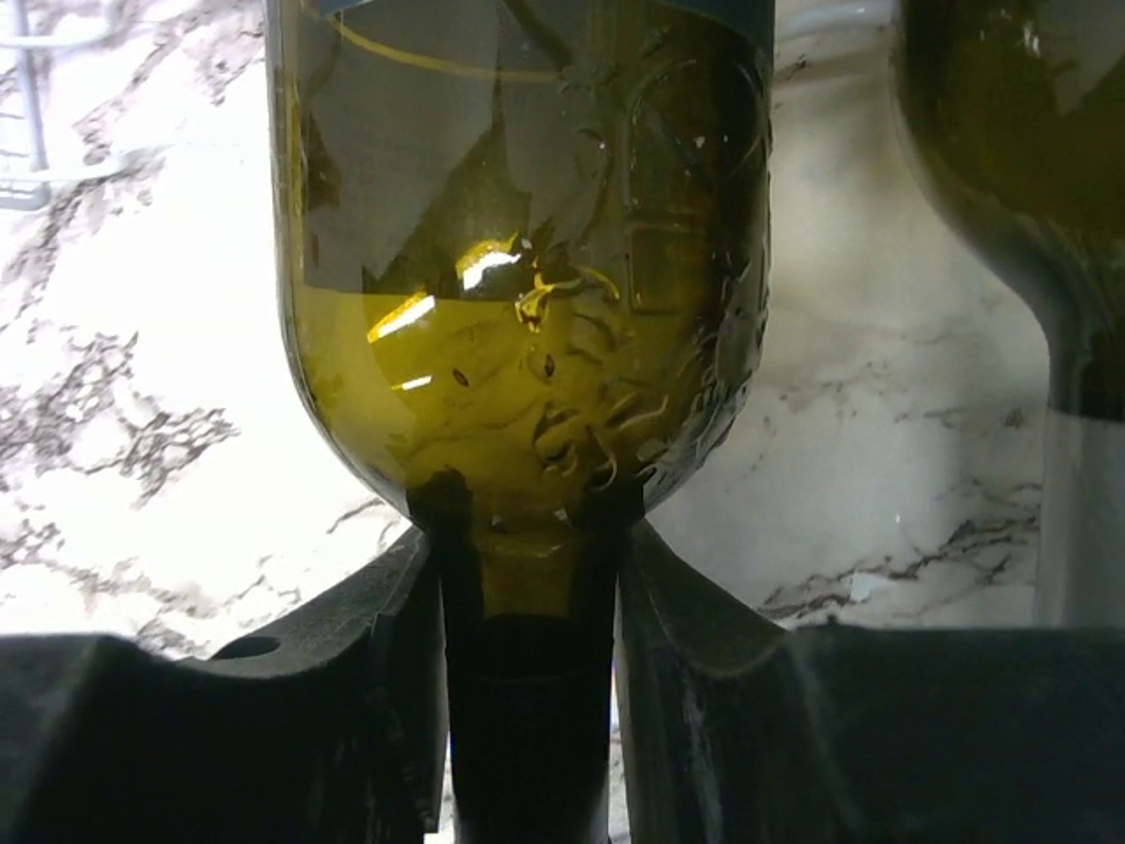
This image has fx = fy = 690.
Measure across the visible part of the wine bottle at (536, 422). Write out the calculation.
Actual size ~ 6.4 cm
Edge pixels: (317, 422), (732, 422)
Size in pixels = 732 - 317 = 415 px
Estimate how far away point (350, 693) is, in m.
0.070
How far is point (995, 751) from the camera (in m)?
0.030
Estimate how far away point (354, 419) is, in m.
0.100
